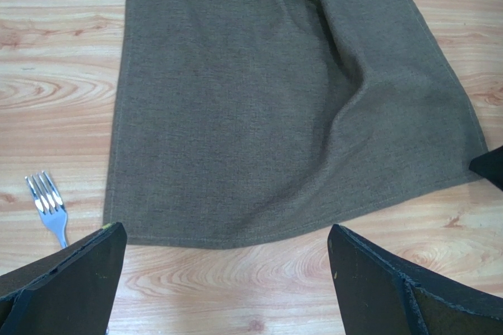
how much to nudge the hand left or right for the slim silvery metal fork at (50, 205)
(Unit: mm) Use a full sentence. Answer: For the fingers to line up with the slim silvery metal fork at (50, 205), the hand should shift 173 millimetres to the left.
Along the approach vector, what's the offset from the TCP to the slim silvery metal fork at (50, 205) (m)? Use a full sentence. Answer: Looking down the gripper's axis, the fingertips are behind the slim silvery metal fork at (50, 205) by 0.130 metres.
